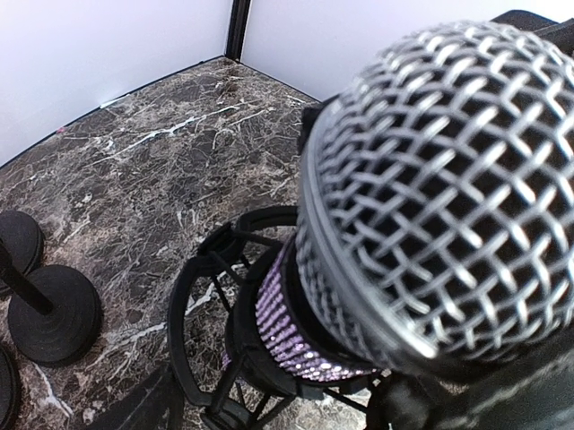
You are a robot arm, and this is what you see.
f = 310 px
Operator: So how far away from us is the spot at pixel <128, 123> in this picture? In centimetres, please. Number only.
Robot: 44.0
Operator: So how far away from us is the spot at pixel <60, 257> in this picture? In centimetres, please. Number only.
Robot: 28.5
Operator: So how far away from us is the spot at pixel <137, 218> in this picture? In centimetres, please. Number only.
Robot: 34.0
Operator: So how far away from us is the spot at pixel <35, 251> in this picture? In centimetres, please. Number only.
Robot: 26.6
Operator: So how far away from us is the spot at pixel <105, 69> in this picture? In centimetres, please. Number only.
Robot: 44.1
